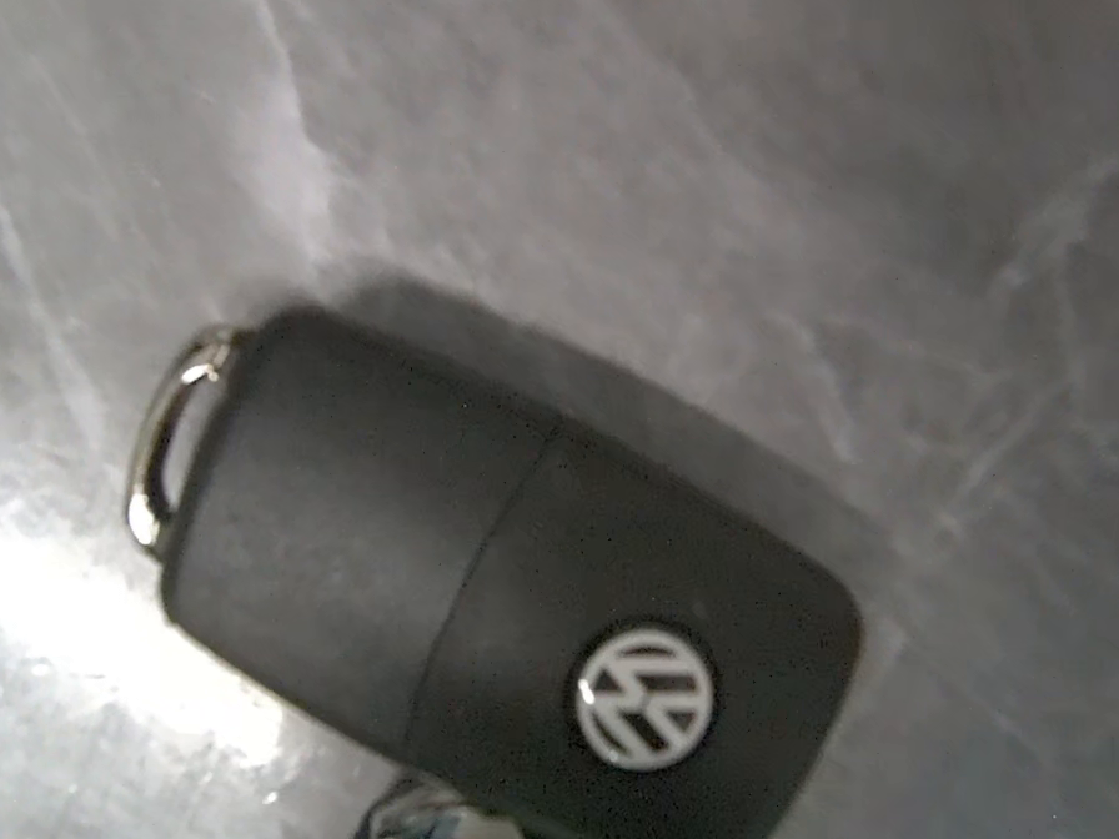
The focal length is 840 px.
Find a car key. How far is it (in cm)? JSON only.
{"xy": [485, 588], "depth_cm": 6.7}
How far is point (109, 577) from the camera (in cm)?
8.7
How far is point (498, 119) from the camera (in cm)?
8.0
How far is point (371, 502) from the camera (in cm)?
6.7
